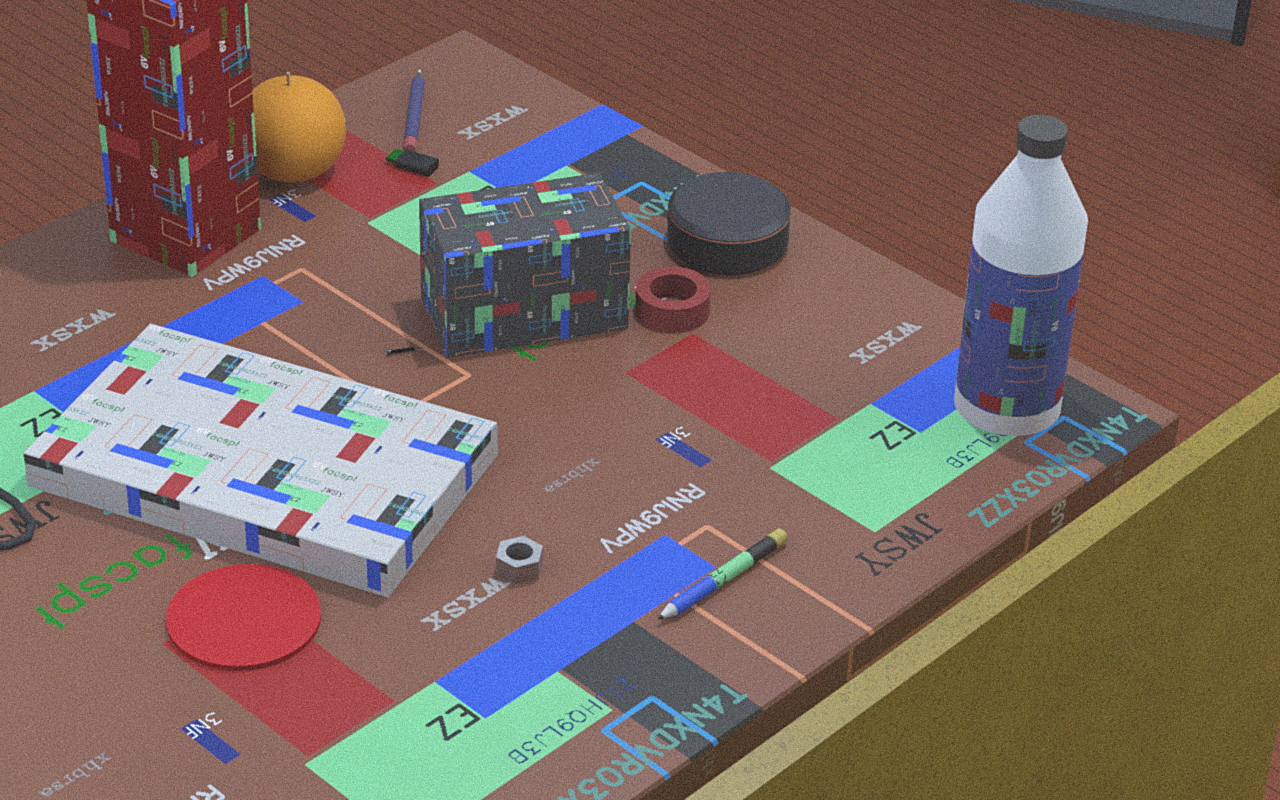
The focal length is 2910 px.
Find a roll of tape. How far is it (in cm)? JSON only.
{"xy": [670, 311], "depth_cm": 193.7}
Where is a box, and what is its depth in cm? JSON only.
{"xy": [524, 264], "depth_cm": 189.1}
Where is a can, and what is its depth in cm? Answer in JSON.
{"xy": [728, 223], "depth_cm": 199.2}
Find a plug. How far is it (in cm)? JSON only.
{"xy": [413, 162], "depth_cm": 209.2}
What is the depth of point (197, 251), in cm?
197.8
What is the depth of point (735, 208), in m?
2.007
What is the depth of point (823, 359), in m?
1.928
